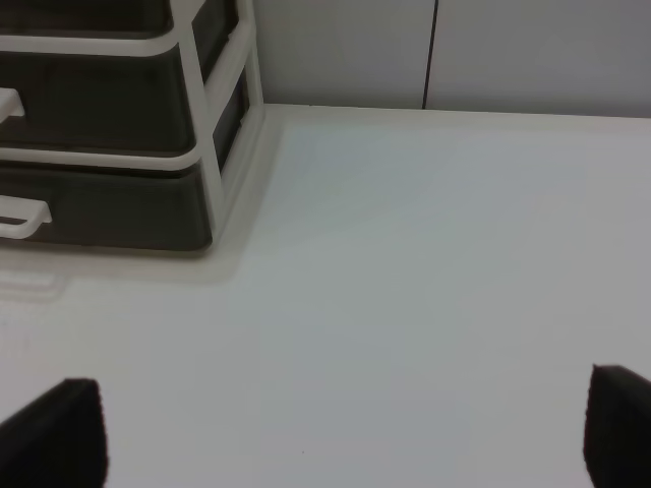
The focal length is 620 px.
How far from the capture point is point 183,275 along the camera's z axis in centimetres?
50.2

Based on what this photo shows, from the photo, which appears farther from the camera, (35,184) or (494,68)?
(494,68)

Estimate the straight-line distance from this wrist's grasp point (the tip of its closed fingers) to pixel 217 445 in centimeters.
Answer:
30.1

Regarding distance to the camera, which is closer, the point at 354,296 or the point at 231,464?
the point at 231,464

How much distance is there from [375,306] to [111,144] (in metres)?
0.227

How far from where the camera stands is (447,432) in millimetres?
403

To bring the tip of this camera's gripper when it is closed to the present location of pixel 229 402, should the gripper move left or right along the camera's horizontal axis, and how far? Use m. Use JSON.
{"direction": "left", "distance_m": 0.069}

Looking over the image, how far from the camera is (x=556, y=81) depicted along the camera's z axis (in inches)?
27.64

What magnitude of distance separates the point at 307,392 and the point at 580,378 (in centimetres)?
32.8

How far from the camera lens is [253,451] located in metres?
0.392

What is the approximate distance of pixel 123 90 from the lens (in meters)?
0.410

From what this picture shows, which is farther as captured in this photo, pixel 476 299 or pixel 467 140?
pixel 467 140

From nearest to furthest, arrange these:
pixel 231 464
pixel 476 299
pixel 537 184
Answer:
pixel 231 464, pixel 476 299, pixel 537 184

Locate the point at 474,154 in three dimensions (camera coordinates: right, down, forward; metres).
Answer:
(0.148, -0.092, 0.628)

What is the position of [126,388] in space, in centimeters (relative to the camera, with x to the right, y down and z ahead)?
(-13.6, 9.8, 42.3)

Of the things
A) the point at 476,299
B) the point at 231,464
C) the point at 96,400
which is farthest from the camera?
the point at 476,299

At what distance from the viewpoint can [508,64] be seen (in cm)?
69.3

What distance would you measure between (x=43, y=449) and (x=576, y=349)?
0.424 metres

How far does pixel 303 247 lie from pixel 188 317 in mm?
115

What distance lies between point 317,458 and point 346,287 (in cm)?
14.5

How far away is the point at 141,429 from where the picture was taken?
403 mm

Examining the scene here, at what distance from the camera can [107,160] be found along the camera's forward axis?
1.449 ft

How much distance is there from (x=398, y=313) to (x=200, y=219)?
0.172m

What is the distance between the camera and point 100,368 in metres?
0.435

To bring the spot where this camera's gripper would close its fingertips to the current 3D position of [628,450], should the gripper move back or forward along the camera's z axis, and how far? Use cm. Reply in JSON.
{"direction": "back", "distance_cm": 2.3}

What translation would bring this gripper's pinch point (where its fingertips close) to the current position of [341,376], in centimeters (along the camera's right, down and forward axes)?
(0.7, 6.2, 31.2)

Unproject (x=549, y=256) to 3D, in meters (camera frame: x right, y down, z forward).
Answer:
(0.185, 0.010, 0.519)
